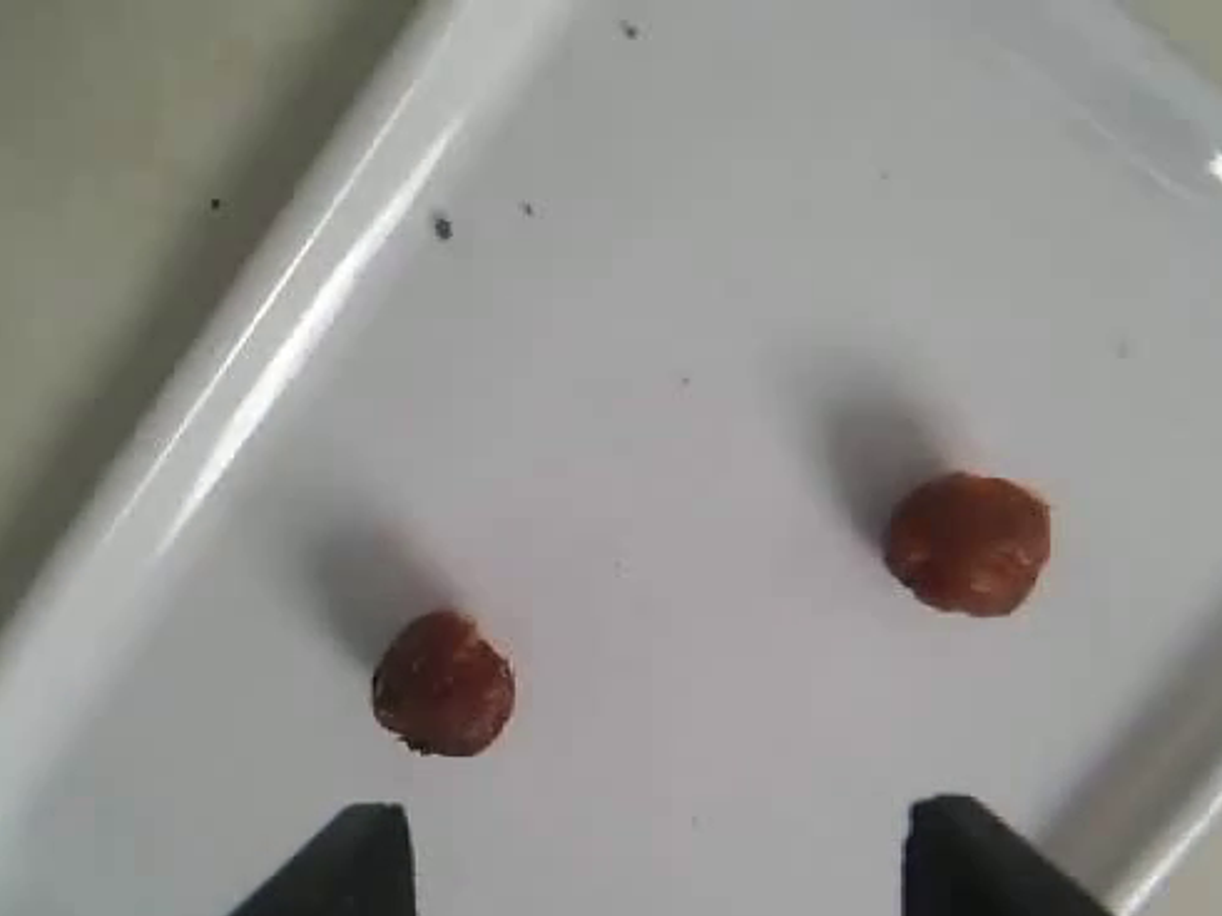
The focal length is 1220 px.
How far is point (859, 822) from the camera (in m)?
0.235
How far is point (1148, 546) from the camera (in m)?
0.226
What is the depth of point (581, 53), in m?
0.213
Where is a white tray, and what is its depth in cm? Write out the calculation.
Pixel: (842, 247)
Opposite edges: (235, 291), (1138, 897)
Size in the image = √((1138 - 235)² + (897 - 291)²) = 1087 px
Physical size ≈ 20.1 cm
Distance from the camera = focal length × physical size / size in the image = 1220 × 20.1 / 1087 = 22.6 cm
